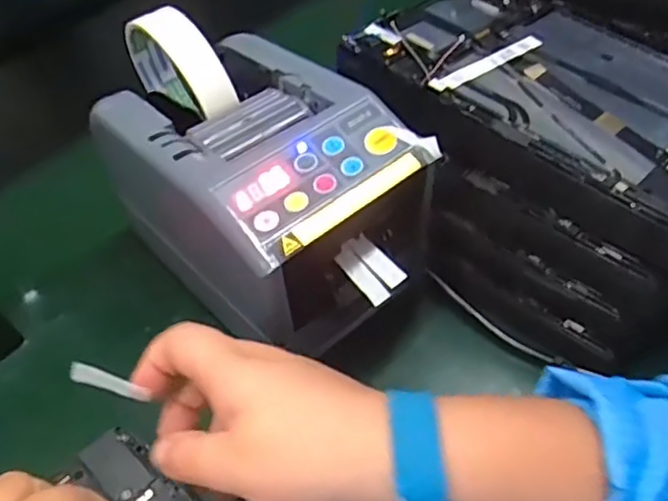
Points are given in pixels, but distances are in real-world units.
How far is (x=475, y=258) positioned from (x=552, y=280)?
5.0 centimetres

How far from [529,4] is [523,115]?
0.128 meters

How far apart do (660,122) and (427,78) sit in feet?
0.440

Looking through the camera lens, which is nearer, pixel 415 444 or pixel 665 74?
pixel 415 444

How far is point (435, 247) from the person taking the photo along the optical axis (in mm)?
390

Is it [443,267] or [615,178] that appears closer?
[615,178]

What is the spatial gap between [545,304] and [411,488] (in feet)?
0.582

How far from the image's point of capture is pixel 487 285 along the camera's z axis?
37.7 cm

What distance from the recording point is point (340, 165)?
302 mm

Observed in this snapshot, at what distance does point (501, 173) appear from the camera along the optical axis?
351 millimetres

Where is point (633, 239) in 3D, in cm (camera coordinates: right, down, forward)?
(15.1, -0.5, 30.7)

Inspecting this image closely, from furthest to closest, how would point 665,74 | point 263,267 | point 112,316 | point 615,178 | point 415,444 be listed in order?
point 112,316 → point 665,74 → point 615,178 → point 263,267 → point 415,444

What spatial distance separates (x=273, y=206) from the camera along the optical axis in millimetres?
288

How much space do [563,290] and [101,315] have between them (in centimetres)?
29.5

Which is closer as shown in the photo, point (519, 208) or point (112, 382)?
point (112, 382)

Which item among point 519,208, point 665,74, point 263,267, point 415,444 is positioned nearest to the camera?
point 415,444

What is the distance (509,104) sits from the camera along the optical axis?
0.356m

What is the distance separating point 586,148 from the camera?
0.329 m

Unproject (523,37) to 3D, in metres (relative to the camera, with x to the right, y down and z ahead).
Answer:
(0.121, -0.135, 0.404)

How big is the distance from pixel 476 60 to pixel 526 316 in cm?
15.8

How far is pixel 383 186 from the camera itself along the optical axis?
30.1cm

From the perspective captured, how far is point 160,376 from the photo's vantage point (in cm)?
27.7

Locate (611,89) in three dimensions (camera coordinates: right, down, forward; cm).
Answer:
(16.5, -9.5, 37.0)
